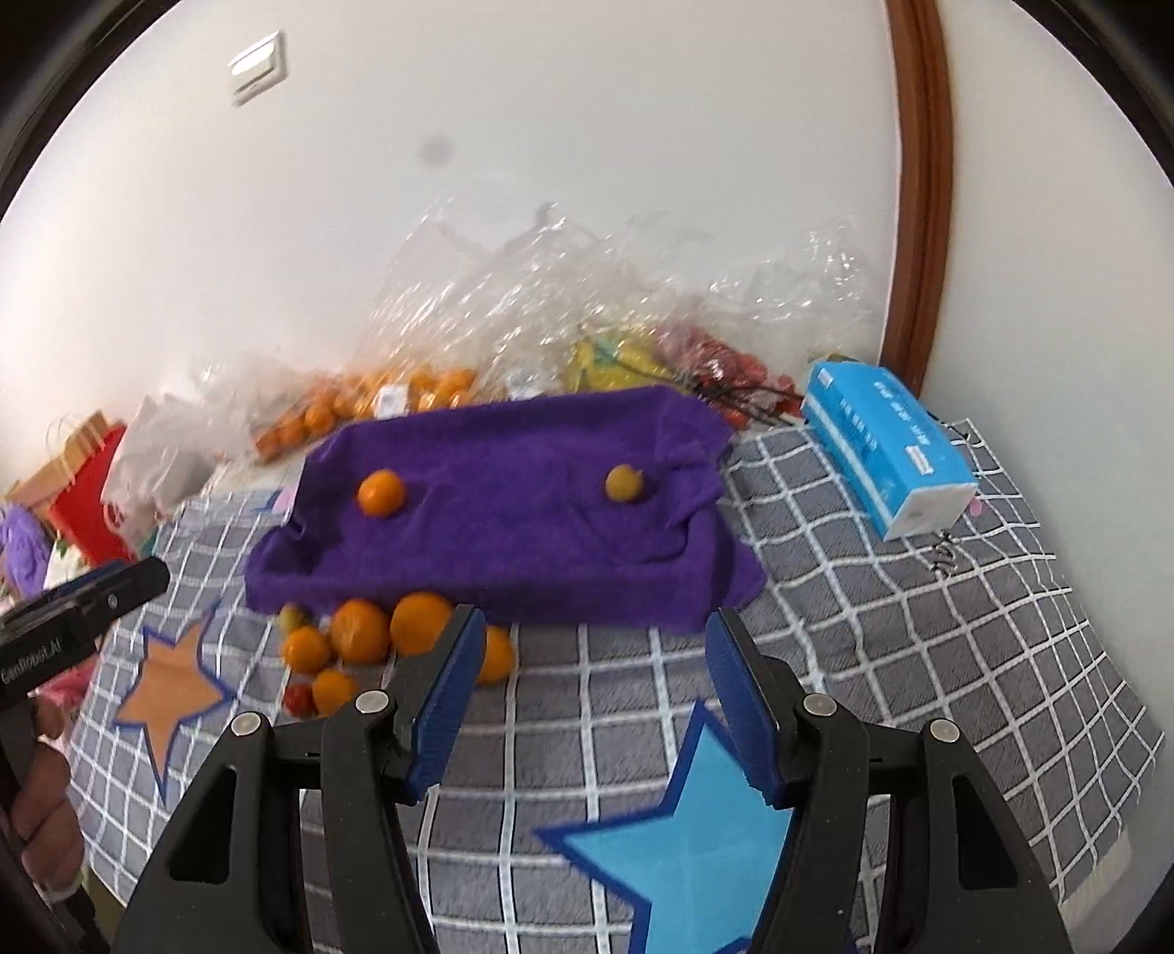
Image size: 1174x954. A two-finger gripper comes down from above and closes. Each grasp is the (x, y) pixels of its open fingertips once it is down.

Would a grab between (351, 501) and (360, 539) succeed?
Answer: No

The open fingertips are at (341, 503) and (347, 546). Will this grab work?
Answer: No

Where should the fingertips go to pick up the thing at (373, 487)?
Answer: [[357, 537], [415, 473]]

